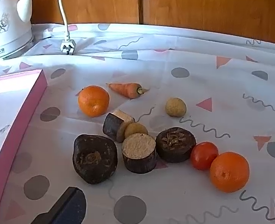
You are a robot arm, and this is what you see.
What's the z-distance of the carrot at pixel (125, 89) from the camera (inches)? About 13.1 inches
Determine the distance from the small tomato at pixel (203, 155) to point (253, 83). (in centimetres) About 19.6 centimetres
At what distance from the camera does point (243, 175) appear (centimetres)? About 19.1 centimetres
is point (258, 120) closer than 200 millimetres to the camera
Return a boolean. False
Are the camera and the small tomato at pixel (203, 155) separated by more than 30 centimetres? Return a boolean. False
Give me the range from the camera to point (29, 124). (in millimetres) About 300 millimetres
